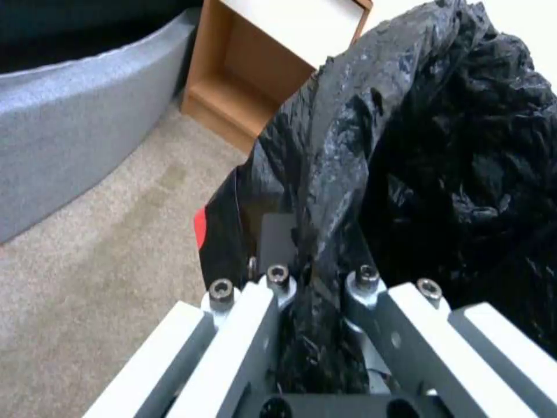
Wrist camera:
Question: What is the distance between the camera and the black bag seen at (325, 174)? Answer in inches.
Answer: Depth: 4.2 inches.

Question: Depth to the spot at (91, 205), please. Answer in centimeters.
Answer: The camera is 52.7 centimeters from the spot at (91, 205).

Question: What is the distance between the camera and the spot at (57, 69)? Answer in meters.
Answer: About 0.395 meters.

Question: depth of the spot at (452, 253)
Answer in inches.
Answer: Depth: 8.2 inches.

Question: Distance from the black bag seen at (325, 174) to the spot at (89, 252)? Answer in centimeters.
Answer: About 50.1 centimeters.

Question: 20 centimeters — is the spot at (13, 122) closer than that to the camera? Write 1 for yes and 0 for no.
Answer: 0

